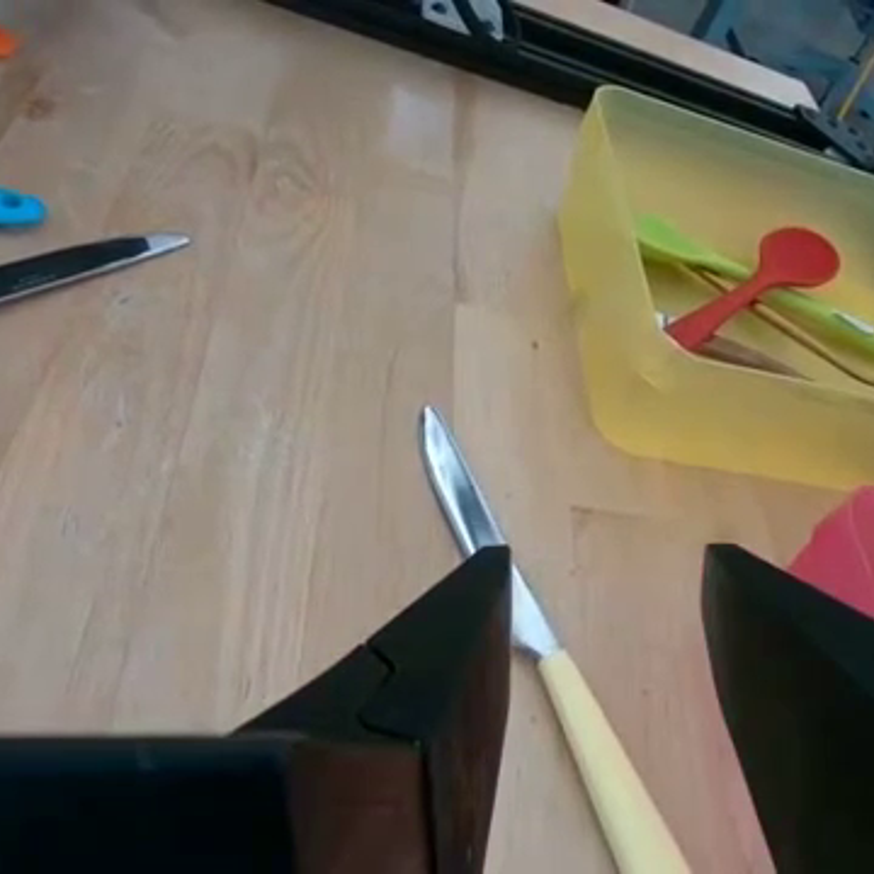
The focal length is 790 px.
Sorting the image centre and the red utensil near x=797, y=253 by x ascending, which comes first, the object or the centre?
the centre
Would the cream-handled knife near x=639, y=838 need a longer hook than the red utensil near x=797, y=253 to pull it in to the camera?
no
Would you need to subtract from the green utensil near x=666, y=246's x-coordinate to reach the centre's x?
yes
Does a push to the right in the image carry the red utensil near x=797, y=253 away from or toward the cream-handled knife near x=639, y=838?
away from
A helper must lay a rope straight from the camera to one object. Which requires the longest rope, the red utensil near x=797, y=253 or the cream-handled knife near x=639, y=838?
the red utensil
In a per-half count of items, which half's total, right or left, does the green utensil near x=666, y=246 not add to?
left
